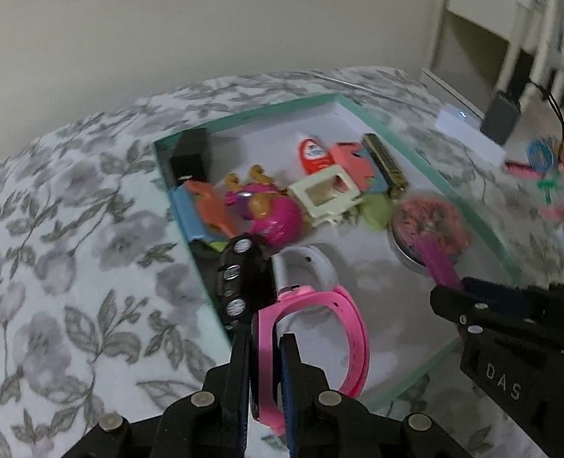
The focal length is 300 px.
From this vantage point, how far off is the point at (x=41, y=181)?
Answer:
294 mm.
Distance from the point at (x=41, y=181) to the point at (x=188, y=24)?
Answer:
318 mm.
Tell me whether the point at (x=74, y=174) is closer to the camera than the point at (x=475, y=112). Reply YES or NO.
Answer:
YES.
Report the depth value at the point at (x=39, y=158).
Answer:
329 mm.
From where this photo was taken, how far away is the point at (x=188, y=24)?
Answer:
366 mm.
